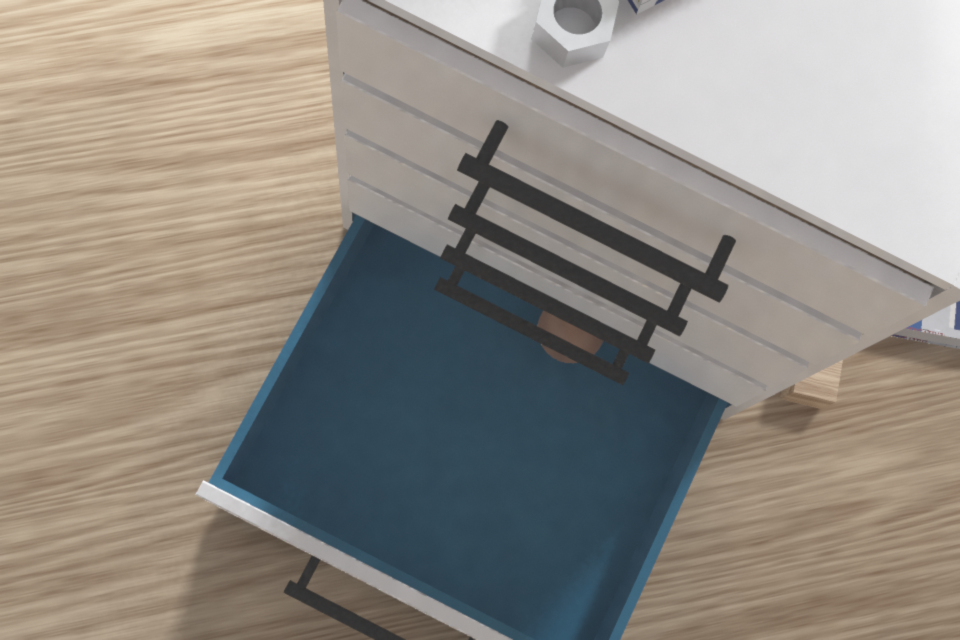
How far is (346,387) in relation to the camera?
104.9 centimetres

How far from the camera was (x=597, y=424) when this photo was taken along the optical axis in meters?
1.060

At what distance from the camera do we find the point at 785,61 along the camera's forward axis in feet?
2.142

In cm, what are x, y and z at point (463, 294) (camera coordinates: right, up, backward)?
(-1.2, 1.9, -93.8)

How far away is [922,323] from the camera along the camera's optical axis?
1.083m

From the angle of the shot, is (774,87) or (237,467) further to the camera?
(237,467)

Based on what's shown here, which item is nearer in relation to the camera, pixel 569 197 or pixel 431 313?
pixel 569 197

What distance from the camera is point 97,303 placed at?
1060 mm

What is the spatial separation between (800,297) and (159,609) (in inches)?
23.19

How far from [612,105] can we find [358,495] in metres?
0.496

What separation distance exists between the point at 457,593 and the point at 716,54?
0.537 meters

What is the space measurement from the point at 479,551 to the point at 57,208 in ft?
1.530

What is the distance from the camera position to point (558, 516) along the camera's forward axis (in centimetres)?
104.0

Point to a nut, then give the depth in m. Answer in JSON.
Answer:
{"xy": [571, 43], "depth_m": 0.623}

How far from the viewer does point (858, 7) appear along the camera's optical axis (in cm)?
66.3

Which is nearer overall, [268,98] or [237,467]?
[237,467]

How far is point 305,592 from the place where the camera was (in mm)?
969

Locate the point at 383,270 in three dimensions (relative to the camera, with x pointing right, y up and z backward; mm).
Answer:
(-83, 43, -1074)
